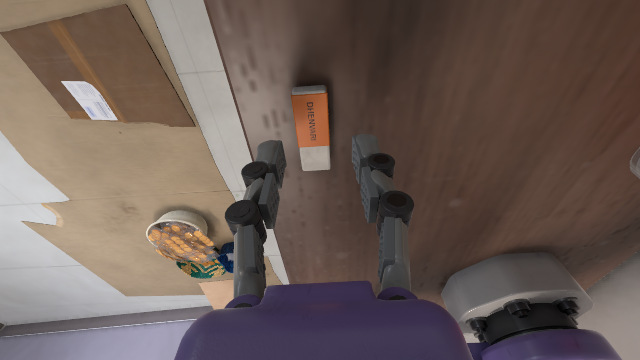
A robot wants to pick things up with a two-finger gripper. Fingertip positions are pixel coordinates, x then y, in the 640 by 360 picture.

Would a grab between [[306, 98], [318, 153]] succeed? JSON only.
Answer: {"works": false, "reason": "too_narrow"}

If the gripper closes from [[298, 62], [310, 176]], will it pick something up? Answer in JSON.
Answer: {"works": true}

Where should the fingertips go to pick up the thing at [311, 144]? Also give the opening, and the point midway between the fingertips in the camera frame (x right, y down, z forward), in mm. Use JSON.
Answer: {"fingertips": [[282, 130], [344, 126]], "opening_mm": 44, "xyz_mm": [-5, -37, 176]}

